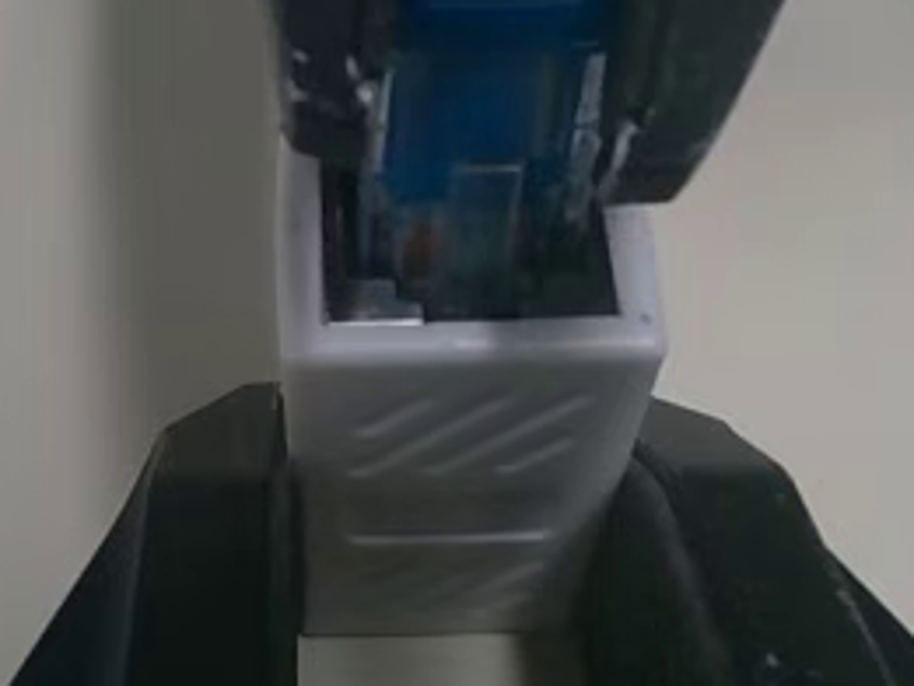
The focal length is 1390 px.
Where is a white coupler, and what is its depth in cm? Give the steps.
Pixel: (467, 418)
Endpoints: (285, 399), (649, 399)
Span in pixels = 649 - 285 = 364 px
Real span ≈ 1.9 cm
Distance = focal length · real span / span in pixels = 1390 · 1.9 / 364 = 7.3 cm
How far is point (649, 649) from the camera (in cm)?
7.5
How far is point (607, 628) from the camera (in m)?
0.083
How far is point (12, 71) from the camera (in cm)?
12.7
